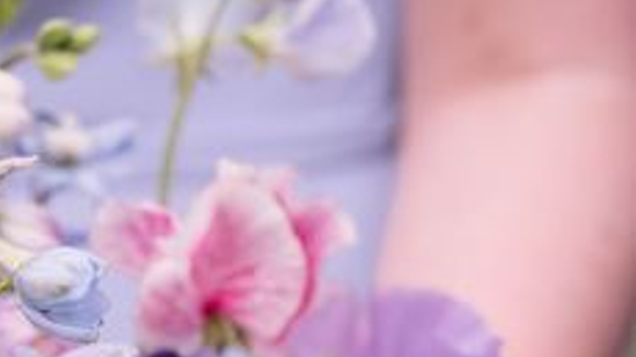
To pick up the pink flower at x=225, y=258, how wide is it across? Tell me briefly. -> The real width of the pink flower at x=225, y=258 is roughly 5.2 cm.
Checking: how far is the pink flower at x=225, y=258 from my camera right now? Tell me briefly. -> From the viewpoint of this photo, the pink flower at x=225, y=258 is 81.6 cm away.
